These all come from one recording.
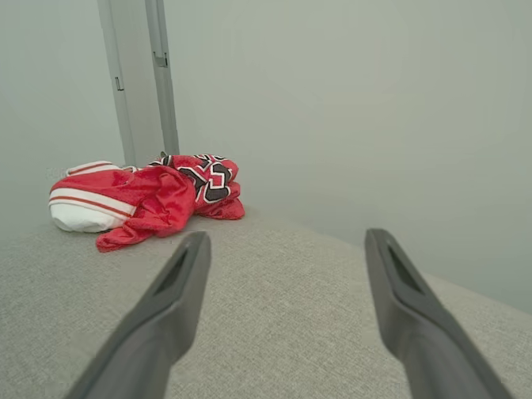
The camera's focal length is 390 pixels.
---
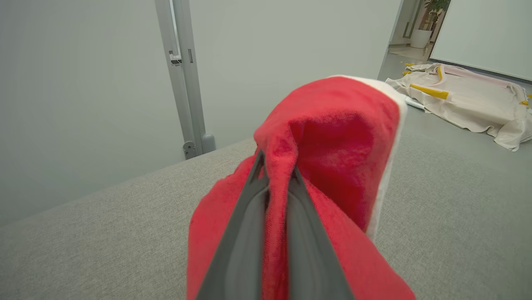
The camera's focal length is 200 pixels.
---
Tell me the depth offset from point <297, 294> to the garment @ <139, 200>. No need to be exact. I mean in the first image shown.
4 inches
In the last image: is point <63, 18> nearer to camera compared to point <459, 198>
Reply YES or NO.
NO
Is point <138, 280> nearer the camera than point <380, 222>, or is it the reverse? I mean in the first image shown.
Point <138, 280>
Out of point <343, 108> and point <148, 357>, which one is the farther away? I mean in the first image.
Point <343, 108>
